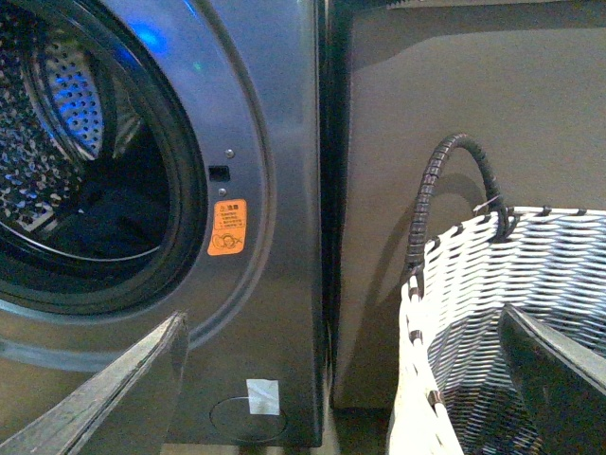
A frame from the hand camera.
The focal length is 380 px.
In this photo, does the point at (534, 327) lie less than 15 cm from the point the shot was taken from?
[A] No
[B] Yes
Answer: B
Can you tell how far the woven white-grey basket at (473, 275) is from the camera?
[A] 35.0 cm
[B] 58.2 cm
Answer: A
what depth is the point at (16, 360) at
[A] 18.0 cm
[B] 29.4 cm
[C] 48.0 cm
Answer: C
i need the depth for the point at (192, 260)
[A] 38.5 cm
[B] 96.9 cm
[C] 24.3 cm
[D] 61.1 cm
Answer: A
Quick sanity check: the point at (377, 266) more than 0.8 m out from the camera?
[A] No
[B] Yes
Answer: A
